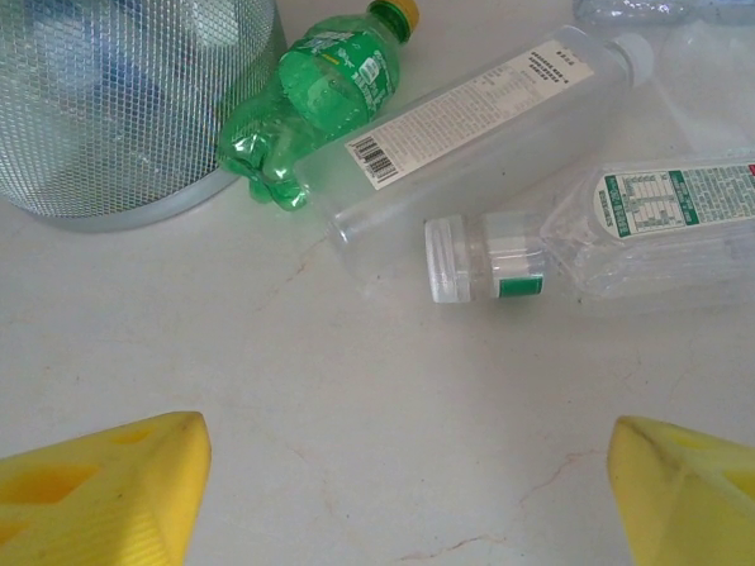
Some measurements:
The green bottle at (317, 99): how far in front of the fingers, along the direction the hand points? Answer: 205 mm or so.
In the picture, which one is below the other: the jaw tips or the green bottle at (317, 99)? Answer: In the picture, the jaw tips are below the green bottle at (317, 99).
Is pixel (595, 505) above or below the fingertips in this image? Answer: Pixel (595, 505) appears below the fingertips in the image.
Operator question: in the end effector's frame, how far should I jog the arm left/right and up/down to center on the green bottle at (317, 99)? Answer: Move 49 mm to the left and 31 mm up.
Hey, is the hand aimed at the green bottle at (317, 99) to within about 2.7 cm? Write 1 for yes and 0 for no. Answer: 0
